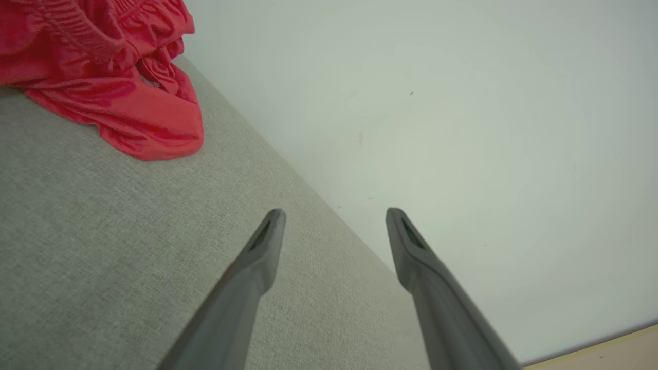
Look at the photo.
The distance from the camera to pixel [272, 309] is 207 mm.
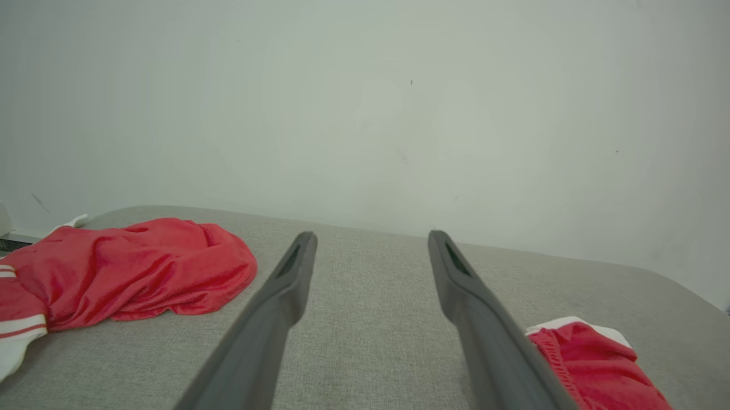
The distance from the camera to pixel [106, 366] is 186 mm.
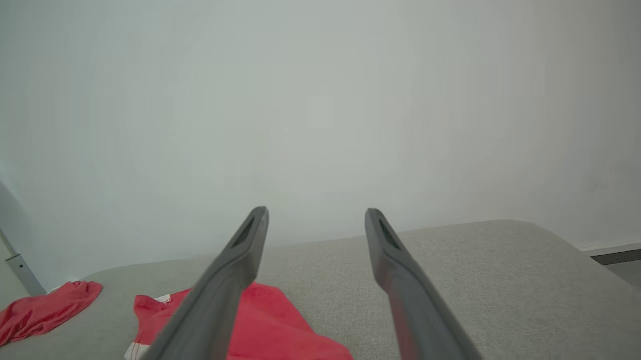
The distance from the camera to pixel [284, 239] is 776 mm.
